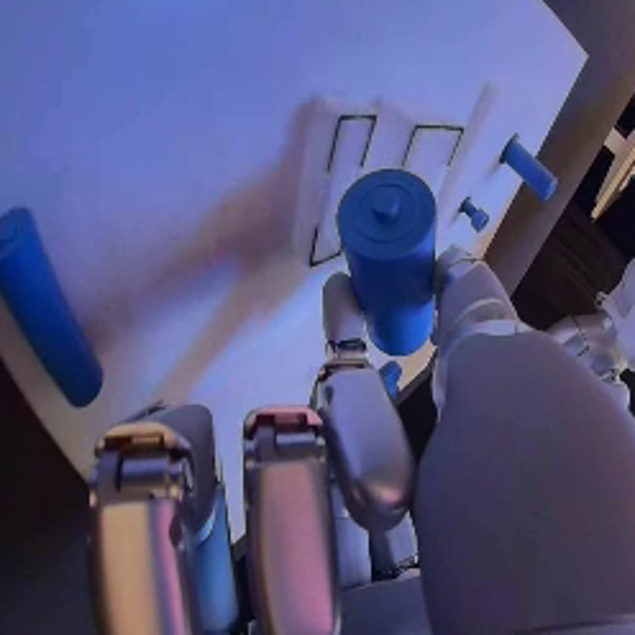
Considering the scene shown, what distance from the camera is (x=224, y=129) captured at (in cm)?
10.4

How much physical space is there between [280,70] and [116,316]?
3.23 inches

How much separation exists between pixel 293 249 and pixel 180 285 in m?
0.052

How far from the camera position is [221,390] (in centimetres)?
18.1

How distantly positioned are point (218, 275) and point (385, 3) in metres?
0.101

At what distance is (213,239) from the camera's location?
126 mm

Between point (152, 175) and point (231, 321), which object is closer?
point (152, 175)

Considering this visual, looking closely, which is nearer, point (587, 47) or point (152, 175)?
point (152, 175)

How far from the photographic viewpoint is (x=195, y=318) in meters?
0.141

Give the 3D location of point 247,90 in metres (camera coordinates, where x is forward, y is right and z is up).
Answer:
(0.101, -0.024, 0.055)

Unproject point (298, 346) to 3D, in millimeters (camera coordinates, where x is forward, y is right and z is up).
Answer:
(210, -12, -14)

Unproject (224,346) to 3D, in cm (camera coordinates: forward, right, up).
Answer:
(16.4, -4.4, -1.0)

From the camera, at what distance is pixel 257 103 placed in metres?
0.106

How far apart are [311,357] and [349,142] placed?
12.9 cm

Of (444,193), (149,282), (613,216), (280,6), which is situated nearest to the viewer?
(280,6)

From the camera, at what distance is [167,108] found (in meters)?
0.090

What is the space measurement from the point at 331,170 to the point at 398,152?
0.030 metres

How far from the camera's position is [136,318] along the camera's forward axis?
0.121 meters

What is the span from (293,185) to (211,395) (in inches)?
3.67

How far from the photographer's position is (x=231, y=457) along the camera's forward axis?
0.228 meters

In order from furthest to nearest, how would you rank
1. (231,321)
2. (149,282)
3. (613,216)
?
(613,216) → (231,321) → (149,282)

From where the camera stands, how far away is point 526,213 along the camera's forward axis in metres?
0.398

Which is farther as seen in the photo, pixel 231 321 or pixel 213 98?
pixel 231 321
